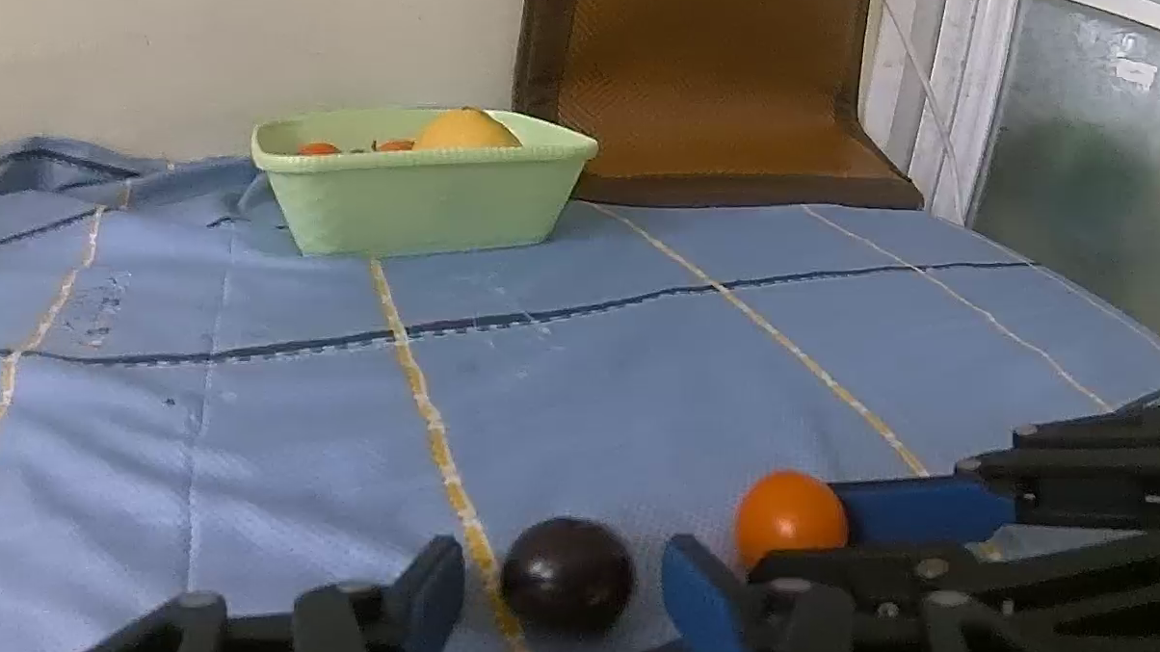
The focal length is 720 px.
Depth estimate for the dark round fruit, please.
A) 295mm B) 70mm C) 143mm D) 608mm
C)

What distance is there between the dark round fruit at x=568, y=577 and the light green basket at x=371, y=203?
A) 111mm B) 921mm C) 455mm D) 224mm
D)

Grasp planning: width of the dark round fruit?
A) 261mm B) 28mm C) 59mm D) 124mm
B)

